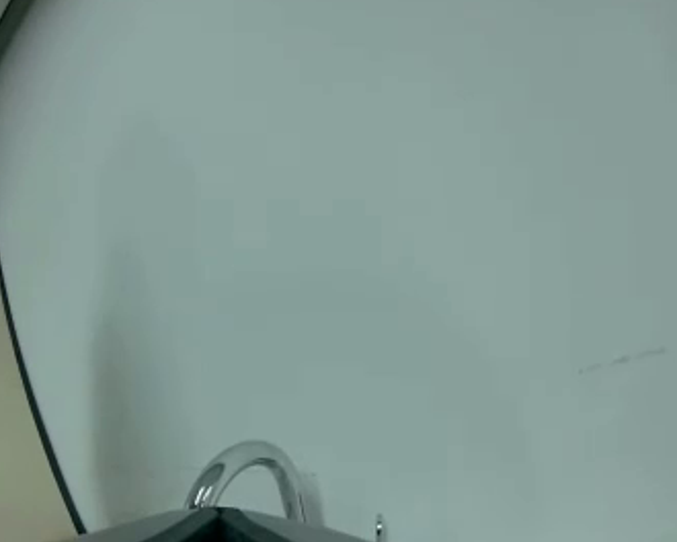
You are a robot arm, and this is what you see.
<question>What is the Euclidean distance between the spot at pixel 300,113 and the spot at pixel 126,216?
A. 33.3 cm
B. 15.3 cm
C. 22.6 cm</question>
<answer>A. 33.3 cm</answer>
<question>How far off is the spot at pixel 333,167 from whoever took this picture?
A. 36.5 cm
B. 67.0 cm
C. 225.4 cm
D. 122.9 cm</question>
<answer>A. 36.5 cm</answer>
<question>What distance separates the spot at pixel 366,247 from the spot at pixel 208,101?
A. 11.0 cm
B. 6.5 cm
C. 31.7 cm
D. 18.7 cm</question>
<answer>C. 31.7 cm</answer>
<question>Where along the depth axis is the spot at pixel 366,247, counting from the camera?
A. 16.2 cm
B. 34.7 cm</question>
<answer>B. 34.7 cm</answer>
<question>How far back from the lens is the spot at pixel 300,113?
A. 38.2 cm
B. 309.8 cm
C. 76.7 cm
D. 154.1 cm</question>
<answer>A. 38.2 cm</answer>
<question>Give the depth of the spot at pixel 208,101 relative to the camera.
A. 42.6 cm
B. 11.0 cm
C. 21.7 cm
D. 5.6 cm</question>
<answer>A. 42.6 cm</answer>
